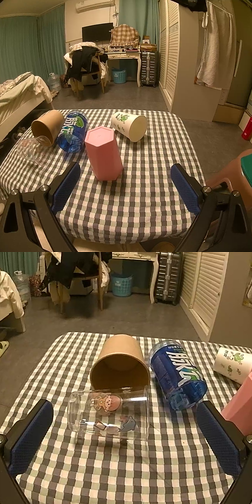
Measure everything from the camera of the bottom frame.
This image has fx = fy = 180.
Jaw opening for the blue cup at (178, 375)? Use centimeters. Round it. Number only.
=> 6
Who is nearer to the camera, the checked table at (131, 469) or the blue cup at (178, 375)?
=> checked table
